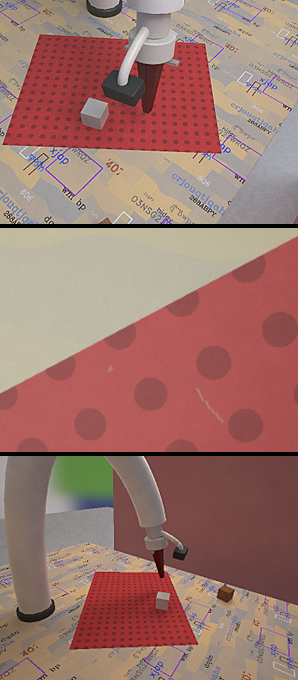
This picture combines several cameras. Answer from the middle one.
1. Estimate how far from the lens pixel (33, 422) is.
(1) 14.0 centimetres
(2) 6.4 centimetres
1
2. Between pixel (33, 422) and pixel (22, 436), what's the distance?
0.6 centimetres
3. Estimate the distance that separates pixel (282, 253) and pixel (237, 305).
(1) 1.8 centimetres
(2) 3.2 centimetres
1
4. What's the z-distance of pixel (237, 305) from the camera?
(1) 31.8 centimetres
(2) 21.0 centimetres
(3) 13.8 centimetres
3
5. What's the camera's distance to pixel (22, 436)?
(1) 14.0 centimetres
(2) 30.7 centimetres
1
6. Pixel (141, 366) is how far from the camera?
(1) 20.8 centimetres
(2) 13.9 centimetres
2
